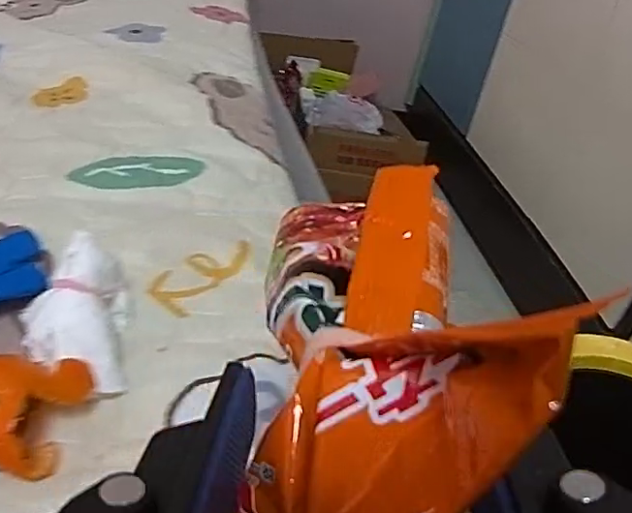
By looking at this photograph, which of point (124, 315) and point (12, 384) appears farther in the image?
point (124, 315)

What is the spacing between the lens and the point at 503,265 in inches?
54.38

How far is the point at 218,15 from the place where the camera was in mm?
827

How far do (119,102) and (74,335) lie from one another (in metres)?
0.323

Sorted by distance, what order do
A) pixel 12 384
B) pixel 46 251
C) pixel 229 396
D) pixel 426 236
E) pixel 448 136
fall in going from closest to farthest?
pixel 229 396 < pixel 426 236 < pixel 12 384 < pixel 46 251 < pixel 448 136

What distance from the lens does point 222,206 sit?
0.436m

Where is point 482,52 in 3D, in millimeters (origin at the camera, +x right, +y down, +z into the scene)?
(435, -536, 1460)

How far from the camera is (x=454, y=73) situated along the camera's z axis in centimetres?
162.3

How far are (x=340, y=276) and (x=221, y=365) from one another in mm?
186

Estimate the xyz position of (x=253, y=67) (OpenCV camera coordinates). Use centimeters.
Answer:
(-7.9, -23.3, 70.9)

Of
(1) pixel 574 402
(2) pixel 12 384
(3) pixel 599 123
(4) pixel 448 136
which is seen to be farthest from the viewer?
(4) pixel 448 136

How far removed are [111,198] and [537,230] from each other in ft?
3.495

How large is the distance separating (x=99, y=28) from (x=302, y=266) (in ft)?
2.253

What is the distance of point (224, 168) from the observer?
474 millimetres

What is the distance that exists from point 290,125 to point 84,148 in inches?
9.17

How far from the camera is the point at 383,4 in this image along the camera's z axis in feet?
5.507

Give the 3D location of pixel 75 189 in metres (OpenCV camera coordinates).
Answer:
(-0.177, -0.048, 0.411)

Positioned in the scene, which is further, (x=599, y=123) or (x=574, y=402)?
(x=599, y=123)

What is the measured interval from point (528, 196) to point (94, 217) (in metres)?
1.104

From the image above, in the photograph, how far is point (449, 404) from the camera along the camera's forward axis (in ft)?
0.285

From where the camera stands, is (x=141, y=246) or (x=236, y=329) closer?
(x=236, y=329)

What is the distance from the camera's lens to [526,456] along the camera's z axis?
8.1cm

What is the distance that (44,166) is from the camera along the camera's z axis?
428mm
